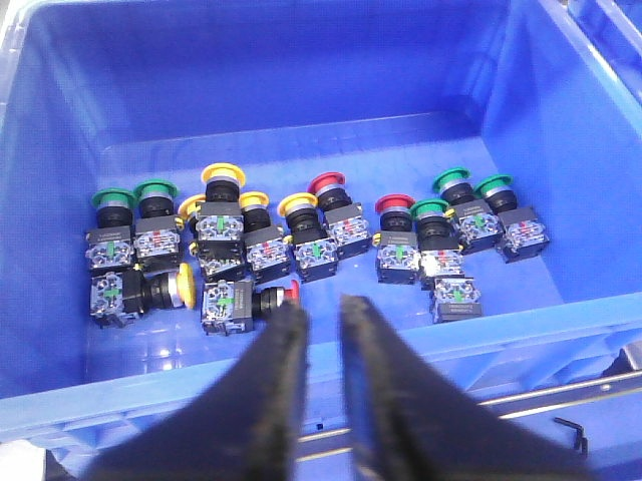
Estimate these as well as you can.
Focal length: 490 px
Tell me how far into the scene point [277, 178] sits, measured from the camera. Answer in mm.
about 498mm
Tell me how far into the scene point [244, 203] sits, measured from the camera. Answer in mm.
about 445mm
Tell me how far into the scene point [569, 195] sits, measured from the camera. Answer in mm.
about 406mm
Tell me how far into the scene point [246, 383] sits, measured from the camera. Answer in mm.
about 78mm
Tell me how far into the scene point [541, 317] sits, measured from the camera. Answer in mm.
about 252mm
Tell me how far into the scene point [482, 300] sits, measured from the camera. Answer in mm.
about 430mm
